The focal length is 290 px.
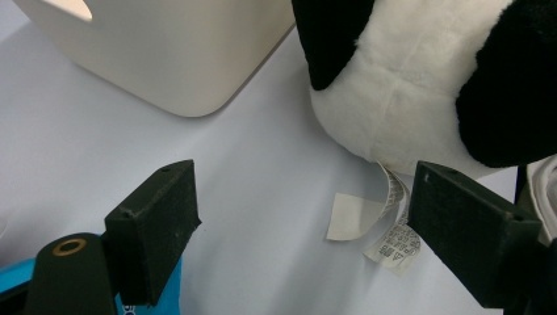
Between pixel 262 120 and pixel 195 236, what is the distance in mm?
99

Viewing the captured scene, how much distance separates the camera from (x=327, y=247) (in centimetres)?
18.0

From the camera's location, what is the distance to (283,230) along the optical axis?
18.5 centimetres

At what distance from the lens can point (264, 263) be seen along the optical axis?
17.6 centimetres

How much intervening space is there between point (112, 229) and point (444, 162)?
0.143 m

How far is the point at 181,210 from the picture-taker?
89 mm

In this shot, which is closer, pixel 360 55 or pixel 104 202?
pixel 360 55

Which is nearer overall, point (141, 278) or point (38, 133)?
point (141, 278)

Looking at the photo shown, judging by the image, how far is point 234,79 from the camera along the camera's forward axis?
0.685ft

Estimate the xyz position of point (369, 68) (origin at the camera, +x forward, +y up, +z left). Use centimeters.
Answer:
(14.1, 4.4, -4.5)

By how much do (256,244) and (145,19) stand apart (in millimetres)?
140

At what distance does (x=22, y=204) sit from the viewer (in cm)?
19.2

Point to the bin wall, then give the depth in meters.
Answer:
(178, 54), 0.155 meters

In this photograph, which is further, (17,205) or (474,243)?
(17,205)

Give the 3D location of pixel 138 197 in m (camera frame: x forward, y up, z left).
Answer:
(0.074, -0.010, 0.036)

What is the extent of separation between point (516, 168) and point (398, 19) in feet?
0.508

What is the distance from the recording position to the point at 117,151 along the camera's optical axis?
21.0cm

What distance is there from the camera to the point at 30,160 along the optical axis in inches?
8.13
